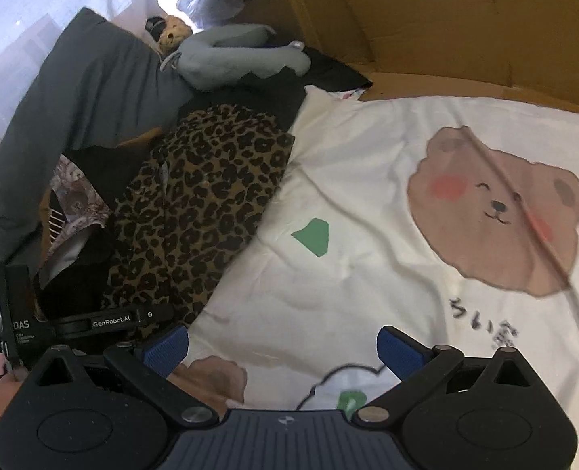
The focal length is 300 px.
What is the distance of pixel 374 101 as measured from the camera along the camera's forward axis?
45.7 centimetres

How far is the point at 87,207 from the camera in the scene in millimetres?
363

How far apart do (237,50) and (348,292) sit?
47.3 cm

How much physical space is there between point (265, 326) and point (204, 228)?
14.9cm

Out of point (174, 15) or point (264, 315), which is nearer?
point (264, 315)

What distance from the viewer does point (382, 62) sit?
54.5 cm

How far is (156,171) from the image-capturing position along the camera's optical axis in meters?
0.42

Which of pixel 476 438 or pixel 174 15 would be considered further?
pixel 174 15

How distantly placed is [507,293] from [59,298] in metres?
0.51

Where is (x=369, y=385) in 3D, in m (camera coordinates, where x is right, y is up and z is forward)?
(0.062, -0.115, 0.205)

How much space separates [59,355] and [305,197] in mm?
333

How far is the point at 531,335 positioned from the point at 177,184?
1.418ft

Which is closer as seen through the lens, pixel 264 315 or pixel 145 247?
pixel 264 315

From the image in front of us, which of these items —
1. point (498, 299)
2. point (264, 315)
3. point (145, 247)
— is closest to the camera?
point (498, 299)

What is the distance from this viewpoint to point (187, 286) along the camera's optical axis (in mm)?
341

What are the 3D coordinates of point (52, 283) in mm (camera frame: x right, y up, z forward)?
(-323, -57, 313)

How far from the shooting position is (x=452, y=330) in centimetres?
19.8

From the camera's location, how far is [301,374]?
0.24 metres

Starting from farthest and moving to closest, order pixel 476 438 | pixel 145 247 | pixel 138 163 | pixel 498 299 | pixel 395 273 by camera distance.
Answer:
1. pixel 138 163
2. pixel 145 247
3. pixel 395 273
4. pixel 498 299
5. pixel 476 438

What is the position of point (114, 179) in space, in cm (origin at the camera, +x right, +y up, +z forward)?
(-27.2, 9.3, 41.1)

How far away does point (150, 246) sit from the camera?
1.157 feet

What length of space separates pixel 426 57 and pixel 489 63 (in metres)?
0.13

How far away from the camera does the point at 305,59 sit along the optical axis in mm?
539
